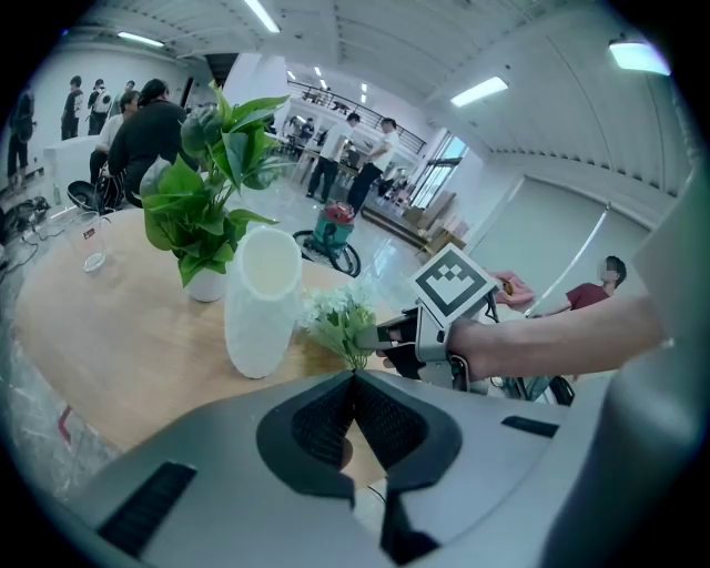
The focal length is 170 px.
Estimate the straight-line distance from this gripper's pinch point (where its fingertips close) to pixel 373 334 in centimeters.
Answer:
9.8

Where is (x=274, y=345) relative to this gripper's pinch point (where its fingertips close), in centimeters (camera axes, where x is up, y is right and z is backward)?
(-0.7, -9.1, -5.1)

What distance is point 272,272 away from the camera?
0.435ft

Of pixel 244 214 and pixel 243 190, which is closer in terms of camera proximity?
pixel 244 214

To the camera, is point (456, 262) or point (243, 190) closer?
point (456, 262)

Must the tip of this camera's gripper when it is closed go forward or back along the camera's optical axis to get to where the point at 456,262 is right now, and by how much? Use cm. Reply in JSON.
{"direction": "forward", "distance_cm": 4.1}

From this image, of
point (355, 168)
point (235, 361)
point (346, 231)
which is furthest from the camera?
point (355, 168)

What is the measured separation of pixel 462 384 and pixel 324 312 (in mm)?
201

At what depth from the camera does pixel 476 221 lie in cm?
281.1

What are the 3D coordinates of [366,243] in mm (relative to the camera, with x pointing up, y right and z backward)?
(593, 163, -2199)

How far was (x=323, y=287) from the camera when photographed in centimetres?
42.7

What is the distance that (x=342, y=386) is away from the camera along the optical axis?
8.0 cm

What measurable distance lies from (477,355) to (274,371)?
0.271 m

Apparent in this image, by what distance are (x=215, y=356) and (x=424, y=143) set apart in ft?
26.299

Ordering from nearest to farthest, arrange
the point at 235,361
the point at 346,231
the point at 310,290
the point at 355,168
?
the point at 235,361 → the point at 310,290 → the point at 346,231 → the point at 355,168

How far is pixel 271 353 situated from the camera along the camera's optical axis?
17.0 centimetres

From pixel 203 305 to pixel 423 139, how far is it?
7968mm

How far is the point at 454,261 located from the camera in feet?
0.500

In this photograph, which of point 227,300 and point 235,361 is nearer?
point 227,300

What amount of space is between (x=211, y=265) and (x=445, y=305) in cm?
27.2

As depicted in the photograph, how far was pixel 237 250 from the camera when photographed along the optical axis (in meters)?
0.110

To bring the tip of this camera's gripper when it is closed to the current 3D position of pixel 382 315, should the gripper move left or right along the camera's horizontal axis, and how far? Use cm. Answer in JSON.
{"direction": "right", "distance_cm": 6.9}

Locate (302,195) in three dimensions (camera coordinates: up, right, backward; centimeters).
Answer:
(156.1, -88.4, -257.0)

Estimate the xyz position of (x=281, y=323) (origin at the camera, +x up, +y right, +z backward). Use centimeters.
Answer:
(-3.2, -6.6, -14.2)

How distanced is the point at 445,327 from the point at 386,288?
1.427 m

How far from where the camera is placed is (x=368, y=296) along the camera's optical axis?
0.268m

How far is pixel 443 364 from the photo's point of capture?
14.8 centimetres
